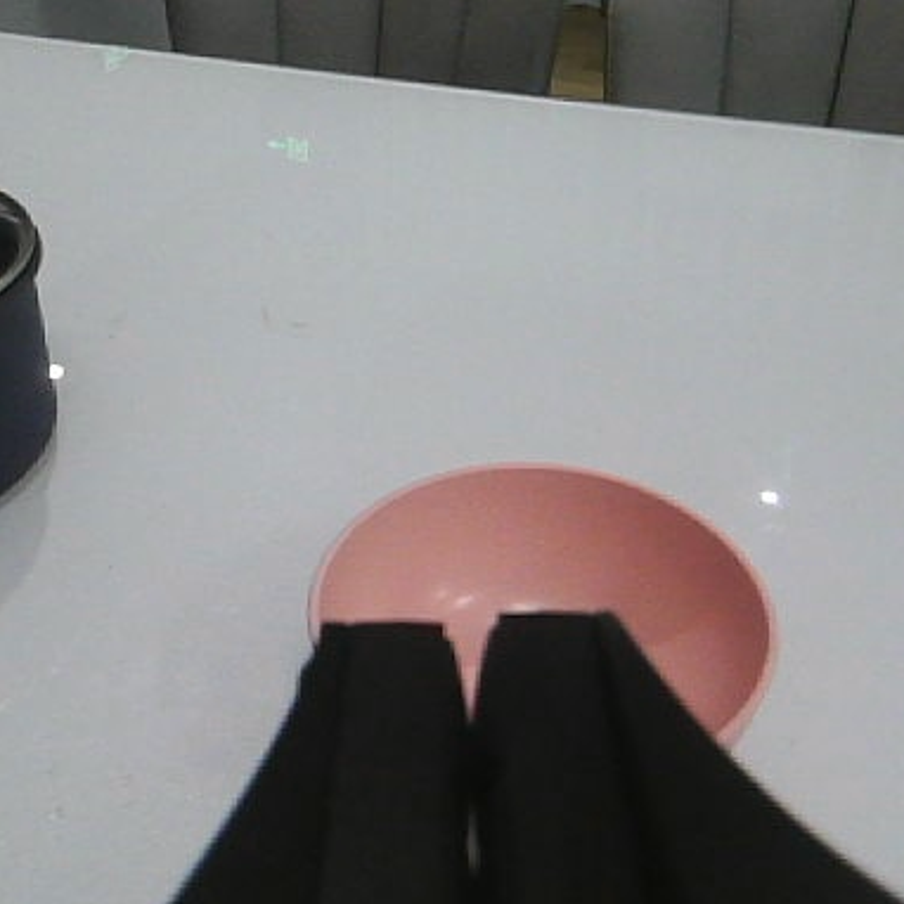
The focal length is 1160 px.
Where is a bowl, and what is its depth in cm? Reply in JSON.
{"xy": [467, 545], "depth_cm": 39.6}
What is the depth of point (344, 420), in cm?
51.9
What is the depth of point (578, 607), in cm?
39.3
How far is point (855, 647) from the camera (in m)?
0.407
